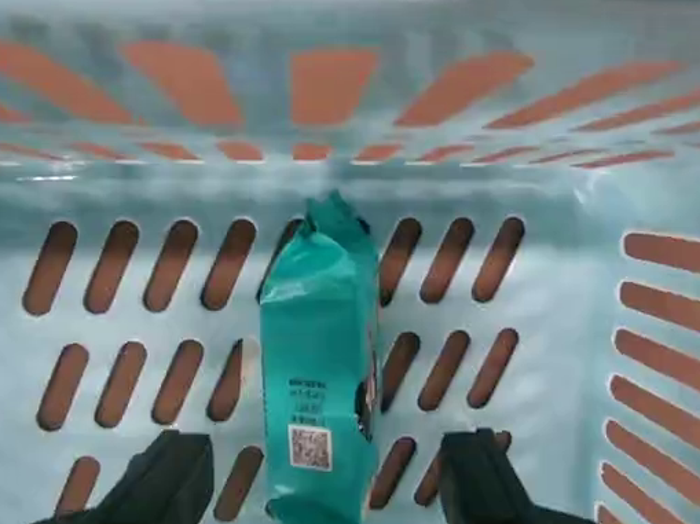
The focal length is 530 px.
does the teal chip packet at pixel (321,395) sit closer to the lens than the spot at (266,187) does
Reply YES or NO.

YES

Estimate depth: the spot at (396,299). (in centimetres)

21.7 cm

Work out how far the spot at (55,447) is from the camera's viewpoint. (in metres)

0.211 m

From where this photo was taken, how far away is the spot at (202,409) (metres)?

0.216 m

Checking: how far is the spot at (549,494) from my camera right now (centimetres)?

24.0 cm

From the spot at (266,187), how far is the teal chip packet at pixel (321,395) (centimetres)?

8.2 cm

